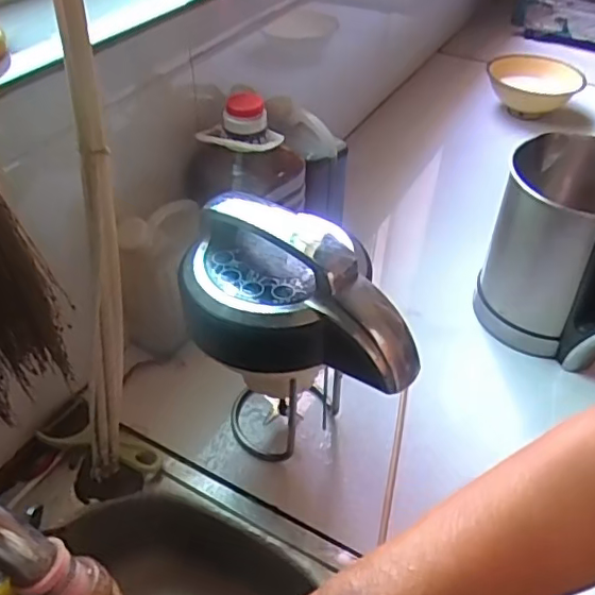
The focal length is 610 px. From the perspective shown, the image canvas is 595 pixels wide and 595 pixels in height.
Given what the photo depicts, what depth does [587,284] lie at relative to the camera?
65.2 centimetres

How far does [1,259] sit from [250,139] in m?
0.403

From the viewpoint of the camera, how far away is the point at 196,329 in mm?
497

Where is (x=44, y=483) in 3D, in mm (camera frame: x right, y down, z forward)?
(-256, 188, 612)

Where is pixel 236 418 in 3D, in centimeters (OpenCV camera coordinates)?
(-6.6, 13.0, 65.3)

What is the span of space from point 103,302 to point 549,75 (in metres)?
1.026

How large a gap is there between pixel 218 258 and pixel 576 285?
399 mm

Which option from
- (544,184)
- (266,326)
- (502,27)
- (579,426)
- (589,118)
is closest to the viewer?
(579,426)

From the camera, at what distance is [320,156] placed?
2.508 feet

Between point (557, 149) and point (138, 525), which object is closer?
point (138, 525)

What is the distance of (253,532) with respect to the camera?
0.577 metres

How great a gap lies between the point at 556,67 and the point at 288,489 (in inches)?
40.18

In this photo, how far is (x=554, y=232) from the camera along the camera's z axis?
0.645 m

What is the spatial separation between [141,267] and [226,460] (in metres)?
0.219

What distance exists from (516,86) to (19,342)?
1091 millimetres

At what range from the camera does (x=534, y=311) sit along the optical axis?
27.74 inches

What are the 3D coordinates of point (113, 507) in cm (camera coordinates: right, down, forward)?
(-18.7, 21.3, 61.4)

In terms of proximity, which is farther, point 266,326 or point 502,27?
point 502,27

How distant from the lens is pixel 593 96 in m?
1.183

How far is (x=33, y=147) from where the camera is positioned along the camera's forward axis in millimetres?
698

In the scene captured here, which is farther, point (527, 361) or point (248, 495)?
point (527, 361)

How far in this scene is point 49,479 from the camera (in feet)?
2.013

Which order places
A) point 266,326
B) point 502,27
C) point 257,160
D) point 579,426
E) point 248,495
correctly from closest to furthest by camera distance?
point 579,426, point 266,326, point 248,495, point 257,160, point 502,27
